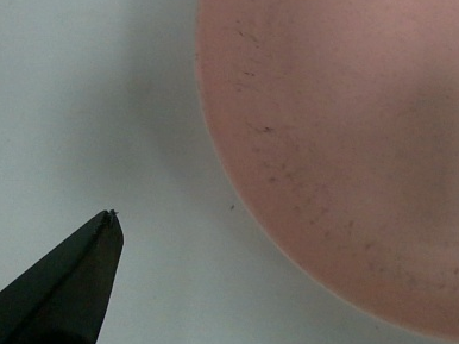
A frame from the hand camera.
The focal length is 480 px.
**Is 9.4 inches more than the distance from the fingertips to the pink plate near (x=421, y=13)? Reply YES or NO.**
YES

